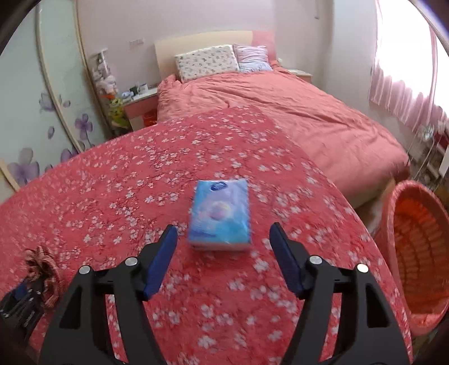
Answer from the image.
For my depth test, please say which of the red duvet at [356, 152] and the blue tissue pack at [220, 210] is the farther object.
red duvet
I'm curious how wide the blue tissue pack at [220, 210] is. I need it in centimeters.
4.9
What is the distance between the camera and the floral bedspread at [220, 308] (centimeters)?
11.1
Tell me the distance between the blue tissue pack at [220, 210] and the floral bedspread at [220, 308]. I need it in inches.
3.3
